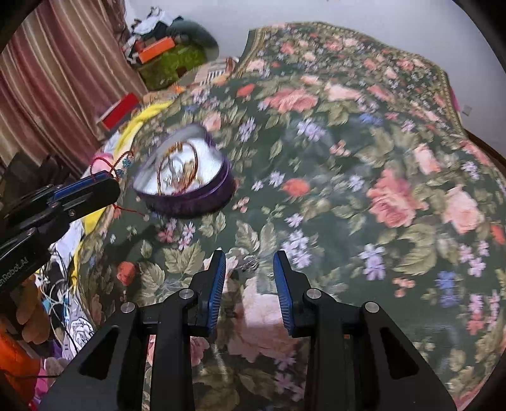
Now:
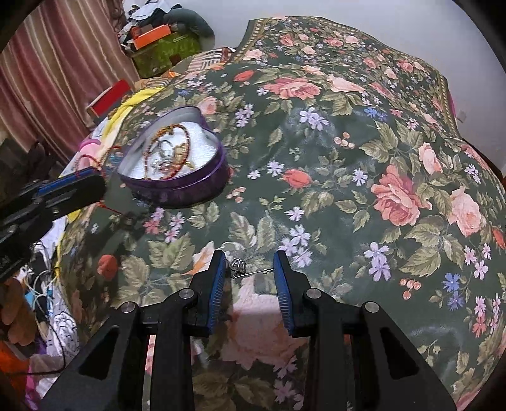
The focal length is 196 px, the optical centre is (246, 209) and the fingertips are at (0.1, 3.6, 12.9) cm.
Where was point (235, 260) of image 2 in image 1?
[240, 263]
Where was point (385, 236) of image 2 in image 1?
[380, 238]
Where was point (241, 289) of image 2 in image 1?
[245, 290]
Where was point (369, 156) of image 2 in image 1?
[365, 162]
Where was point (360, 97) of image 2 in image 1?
[356, 104]
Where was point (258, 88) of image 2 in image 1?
[258, 103]
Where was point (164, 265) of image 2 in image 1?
[179, 270]
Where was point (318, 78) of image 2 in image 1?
[316, 88]
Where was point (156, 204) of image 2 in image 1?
[169, 215]
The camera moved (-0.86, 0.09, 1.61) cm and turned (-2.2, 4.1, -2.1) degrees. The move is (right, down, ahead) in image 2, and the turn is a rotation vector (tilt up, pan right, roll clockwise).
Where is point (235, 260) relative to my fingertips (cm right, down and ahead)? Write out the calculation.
Match in image 1: (240, 263)
Lens distortion: small
Corrected for the turn = (240, 263) rotated by (2.2, -4.1, 2.1) degrees = (224, 255)
Shift in x = 224 − 235 = -11 px
Pixels from centre = 224 − 246 = -22 px
Depth = (focal length × move right − pixels from centre × move ahead) ÷ shift = (196 × (-0.86) − (-22) × 1.61) ÷ (-11) = (-168.56 − (-35.42)) ÷ (-11) = -133.14 ÷ (-11) = 12.1 cm
Right of the camera = (x − centre x) × depth ÷ focal length = (235 − 246) × 12.1 ÷ 196 = -0.7 cm
Down from the camera = (y − centre y) × depth ÷ focal length = (260 − 209) × 12.1 ÷ 196 = 3.1 cm
From the fingertips = (right, down, depth) − fingertips = (-0.7, 3.1, 12.1) − (0.1, 3.6, 12.9) = (-0.8, -0.5, -0.8) cm
Is that point where the fingertips would close? yes
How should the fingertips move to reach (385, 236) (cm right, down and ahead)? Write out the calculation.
Match in image 1: (380, 238)
Lens distortion: too large to triangulate
Estimated depth ≈ 11.8 cm
Right of the camera ≈ 10.3 cm
Down from the camera ≈ 2.0 cm
From the fingertips = (right, down, depth) − fingertips = (10.3, 2.0, 11.8) − (0.1, 3.6, 12.9) = (10.2, -1.6, -1.1) cm
Is that point where the fingertips would close? no
